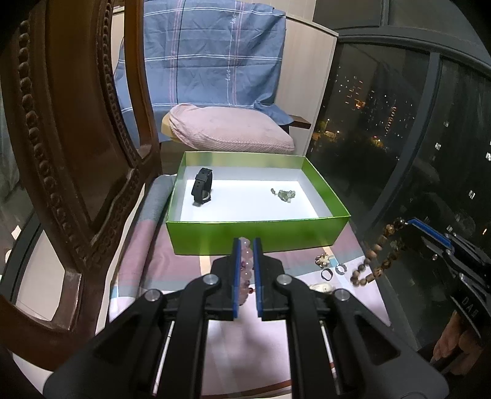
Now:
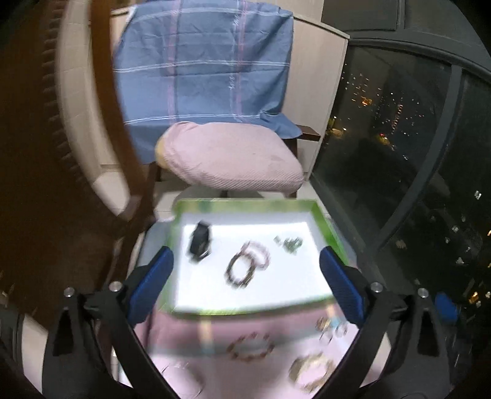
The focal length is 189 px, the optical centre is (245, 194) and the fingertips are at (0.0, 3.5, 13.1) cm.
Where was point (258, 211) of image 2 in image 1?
[255, 166]
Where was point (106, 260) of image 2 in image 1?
[121, 180]
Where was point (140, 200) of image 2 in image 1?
[150, 148]
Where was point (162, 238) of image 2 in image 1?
[169, 184]
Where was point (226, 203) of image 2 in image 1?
[225, 154]
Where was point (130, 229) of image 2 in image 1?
[142, 165]
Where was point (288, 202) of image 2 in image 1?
[282, 158]
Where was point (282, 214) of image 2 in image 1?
[276, 169]
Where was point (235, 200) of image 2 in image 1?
[233, 153]
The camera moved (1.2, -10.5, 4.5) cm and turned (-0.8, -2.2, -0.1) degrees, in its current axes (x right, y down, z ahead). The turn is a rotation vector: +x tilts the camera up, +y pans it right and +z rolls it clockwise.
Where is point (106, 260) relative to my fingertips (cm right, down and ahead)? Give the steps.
Same point in image 1: (121, 180)
Lens distortion: too large to triangulate
Depth ≈ 17.8 cm
Right of the camera ≈ -17.3 cm
Down from the camera ≈ 8.2 cm
From the fingertips = (right, down, depth) - fingertips = (-17.3, 8.2, 17.8) - (0.0, 3.5, 13.1) = (-17.3, 4.7, 4.7) cm
Between the fingers? no
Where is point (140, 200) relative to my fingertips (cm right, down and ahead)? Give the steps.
Same point in image 1: (150, 148)
Lens distortion: too large to triangulate
Depth ≈ 28.3 cm
Right of the camera ≈ -17.8 cm
Down from the camera ≈ 0.9 cm
From the fingertips = (right, down, depth) - fingertips = (-17.8, 0.9, 28.3) - (0.0, 3.5, 13.1) = (-17.8, -2.6, 15.2) cm
Between the fingers? no
